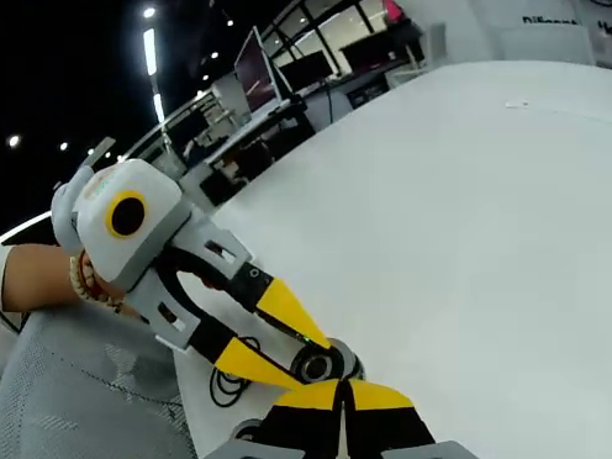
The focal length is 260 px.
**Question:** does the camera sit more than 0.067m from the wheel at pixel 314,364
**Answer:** yes

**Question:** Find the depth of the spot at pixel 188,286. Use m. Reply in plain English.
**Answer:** Measured from the camera, the spot at pixel 188,286 is 0.354m away.

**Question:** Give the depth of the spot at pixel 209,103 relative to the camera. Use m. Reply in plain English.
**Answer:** From where the picture was taken, the spot at pixel 209,103 is about 4.905m away.

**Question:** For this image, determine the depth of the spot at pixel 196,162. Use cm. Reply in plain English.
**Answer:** The distance from the camera to the spot at pixel 196,162 is 370.9cm.

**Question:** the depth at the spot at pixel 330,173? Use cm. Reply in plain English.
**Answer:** The range from the camera to the spot at pixel 330,173 is 38.4cm.

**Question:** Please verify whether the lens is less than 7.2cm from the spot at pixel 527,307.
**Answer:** no

